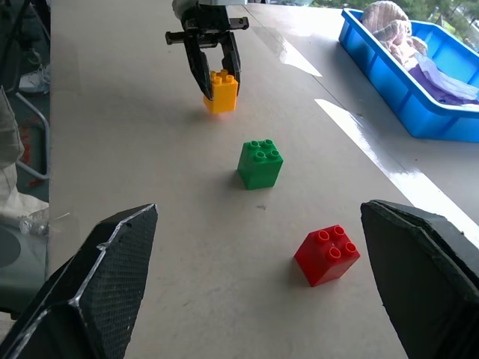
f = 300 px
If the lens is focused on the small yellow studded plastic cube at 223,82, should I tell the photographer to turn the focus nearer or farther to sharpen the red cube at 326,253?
nearer
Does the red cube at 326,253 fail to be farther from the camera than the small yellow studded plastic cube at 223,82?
yes
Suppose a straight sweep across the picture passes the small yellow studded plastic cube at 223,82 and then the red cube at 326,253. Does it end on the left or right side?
right
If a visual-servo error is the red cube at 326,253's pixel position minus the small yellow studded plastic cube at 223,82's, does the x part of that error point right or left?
right
